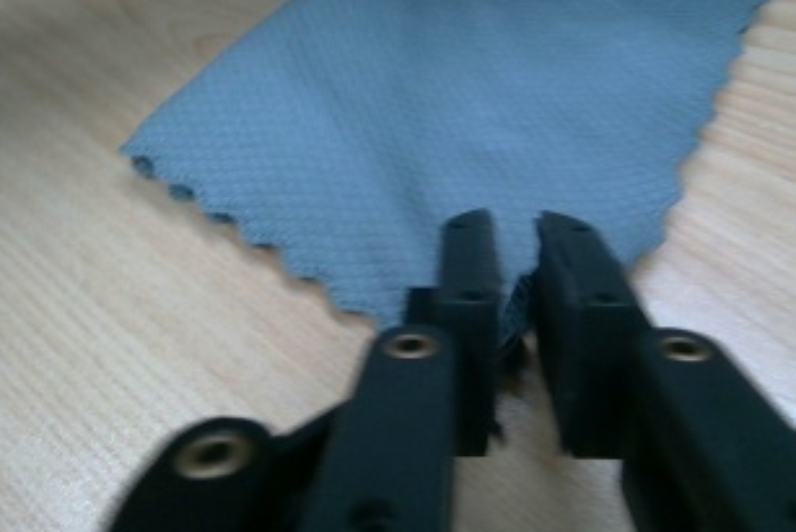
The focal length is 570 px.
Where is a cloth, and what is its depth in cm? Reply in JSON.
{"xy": [491, 68], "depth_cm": 16.1}
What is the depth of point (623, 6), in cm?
17.3
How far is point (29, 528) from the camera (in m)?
0.101
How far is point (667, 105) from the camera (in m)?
0.149
